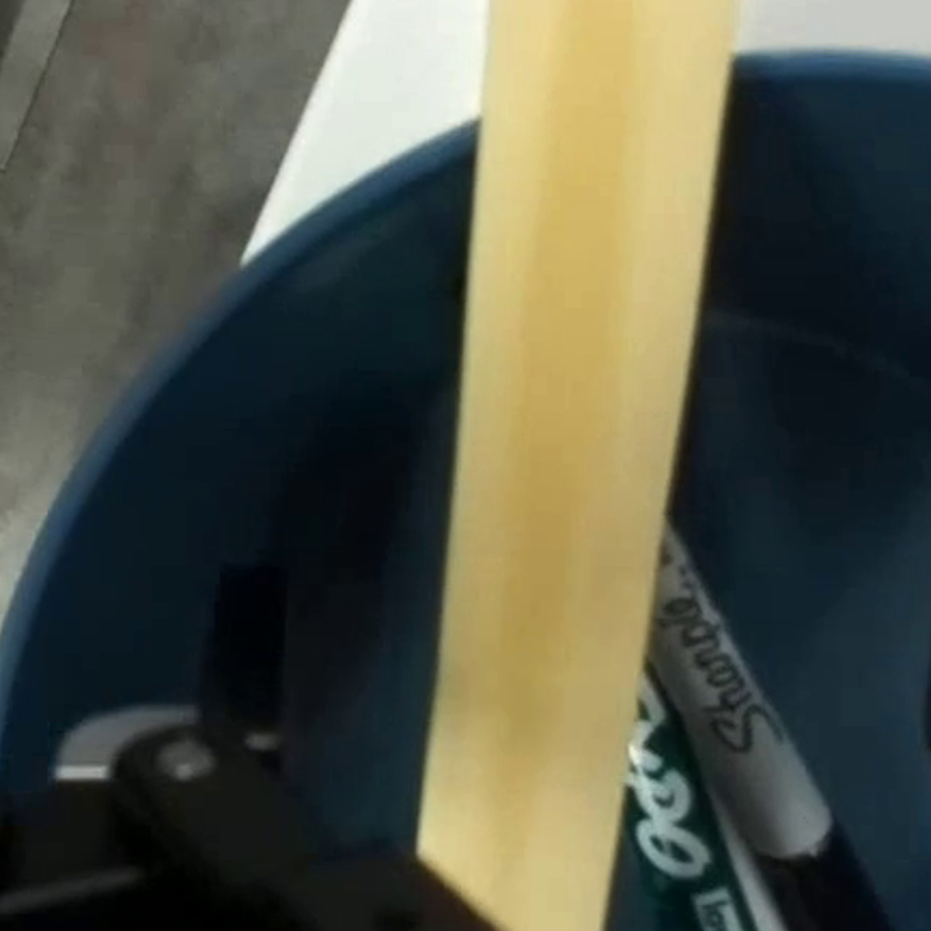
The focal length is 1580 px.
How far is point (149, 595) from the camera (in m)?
0.182
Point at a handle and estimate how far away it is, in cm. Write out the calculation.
Location: (593, 214)
Opposite edges: (467, 294), (696, 323)
Apparent size = √((696 - 467)² + (323 - 294)²) = 231 px
Actual size ≈ 2.2 cm
Distance from the camera = focal length × actual size / apparent size = 1580 × 2.2 / 231 = 15.0 cm
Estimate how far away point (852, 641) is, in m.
0.223
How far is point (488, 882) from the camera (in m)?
0.160
